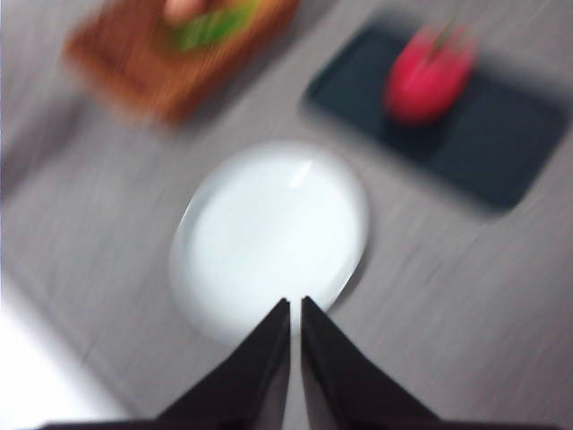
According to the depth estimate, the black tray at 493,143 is 43.1 centimeters from the camera.
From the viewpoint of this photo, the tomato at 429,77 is 39.7 centimeters away.
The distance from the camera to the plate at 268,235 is 41.5 centimeters.
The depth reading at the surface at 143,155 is 49.1 centimeters.
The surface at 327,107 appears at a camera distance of 48.7 centimeters.
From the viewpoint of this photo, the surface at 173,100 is 43.8 centimeters away.
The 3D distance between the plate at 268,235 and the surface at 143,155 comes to 19.6 centimeters.
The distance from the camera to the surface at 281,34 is 55.6 centimeters.
